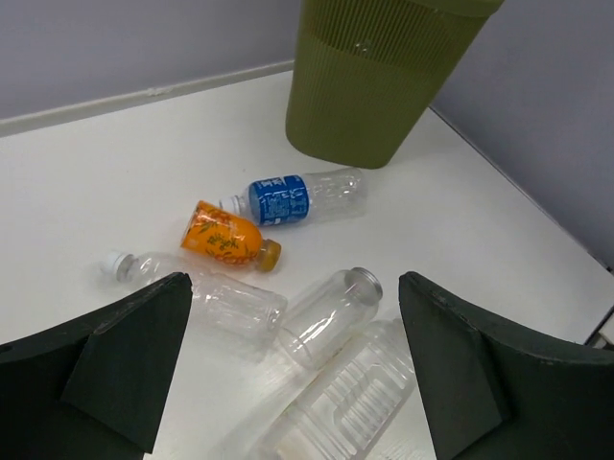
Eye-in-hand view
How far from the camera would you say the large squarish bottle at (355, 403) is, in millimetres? About 358 millimetres from the camera.
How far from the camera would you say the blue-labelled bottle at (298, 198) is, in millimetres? About 507 millimetres from the camera.
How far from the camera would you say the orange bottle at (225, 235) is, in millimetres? About 443 millimetres from the camera.
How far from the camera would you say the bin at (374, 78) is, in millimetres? About 494 millimetres from the camera.
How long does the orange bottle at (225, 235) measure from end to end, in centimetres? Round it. Looks like 12 centimetres.
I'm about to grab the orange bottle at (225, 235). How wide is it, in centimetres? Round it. Best guess: 6 centimetres.
